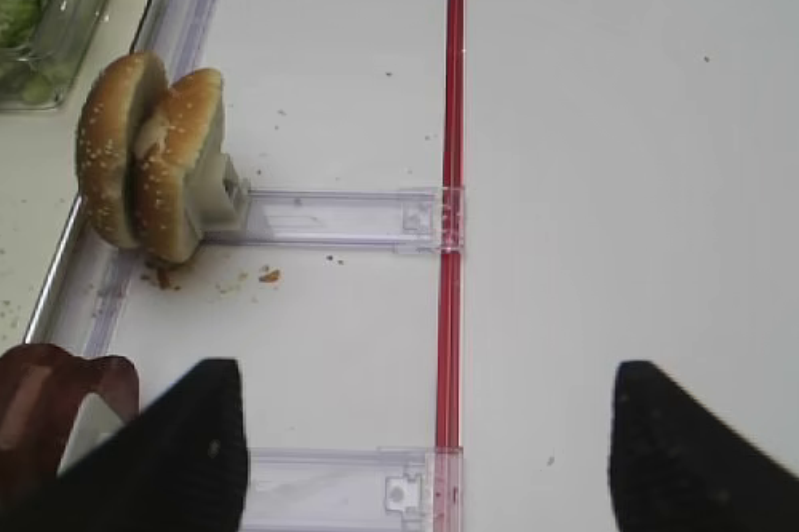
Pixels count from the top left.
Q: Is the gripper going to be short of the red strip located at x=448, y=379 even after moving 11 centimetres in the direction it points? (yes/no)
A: Yes.
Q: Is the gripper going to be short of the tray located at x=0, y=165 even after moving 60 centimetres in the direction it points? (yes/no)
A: No.
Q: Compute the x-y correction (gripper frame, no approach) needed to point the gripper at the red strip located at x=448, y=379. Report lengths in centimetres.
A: The sideways and vertical offset from the gripper's axis to the red strip located at x=448, y=379 is 1.0 centimetres right and 13.2 centimetres down.
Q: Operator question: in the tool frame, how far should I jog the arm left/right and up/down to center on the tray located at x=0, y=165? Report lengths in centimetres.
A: To center the tray located at x=0, y=165 on the tool axis, the gripper moves 23.2 centimetres left and 6.4 centimetres down.
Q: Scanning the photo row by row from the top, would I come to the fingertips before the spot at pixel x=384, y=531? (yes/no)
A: Yes.
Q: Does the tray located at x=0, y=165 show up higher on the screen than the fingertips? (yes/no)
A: Yes.
